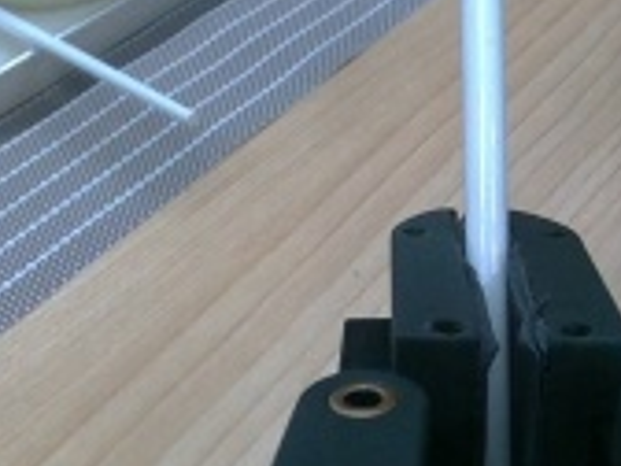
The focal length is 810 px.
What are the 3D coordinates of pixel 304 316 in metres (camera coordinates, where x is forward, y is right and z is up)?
(0.207, -0.001, -0.022)

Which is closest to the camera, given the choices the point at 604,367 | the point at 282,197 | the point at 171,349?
the point at 604,367

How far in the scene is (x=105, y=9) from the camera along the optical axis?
0.288 meters

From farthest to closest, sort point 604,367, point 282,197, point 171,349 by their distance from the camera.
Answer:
1. point 282,197
2. point 171,349
3. point 604,367

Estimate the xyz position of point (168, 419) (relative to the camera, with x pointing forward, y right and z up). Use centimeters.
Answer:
(19.2, -3.3, -4.4)

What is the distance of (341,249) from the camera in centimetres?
22.2

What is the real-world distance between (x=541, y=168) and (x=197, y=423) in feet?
0.400

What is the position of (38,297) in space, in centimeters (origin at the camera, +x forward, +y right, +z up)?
(22.5, -7.1, -1.8)

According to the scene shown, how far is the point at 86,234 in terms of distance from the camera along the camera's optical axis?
0.239 meters

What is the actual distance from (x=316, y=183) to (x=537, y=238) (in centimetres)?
14.1

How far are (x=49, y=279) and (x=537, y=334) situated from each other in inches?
6.82

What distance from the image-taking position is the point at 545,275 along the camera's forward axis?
0.305 feet

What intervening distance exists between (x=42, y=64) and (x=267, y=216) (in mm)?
99

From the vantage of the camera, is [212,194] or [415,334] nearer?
[415,334]

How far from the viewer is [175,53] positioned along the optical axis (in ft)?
0.978

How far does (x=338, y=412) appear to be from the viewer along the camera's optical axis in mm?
75

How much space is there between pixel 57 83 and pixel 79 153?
4.1cm

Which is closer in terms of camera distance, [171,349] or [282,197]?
[171,349]

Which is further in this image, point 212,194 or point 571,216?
point 212,194

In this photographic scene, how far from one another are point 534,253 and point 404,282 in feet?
0.058

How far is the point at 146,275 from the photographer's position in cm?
22.6

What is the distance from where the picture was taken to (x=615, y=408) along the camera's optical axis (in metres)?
0.074

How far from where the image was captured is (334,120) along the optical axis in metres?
0.261
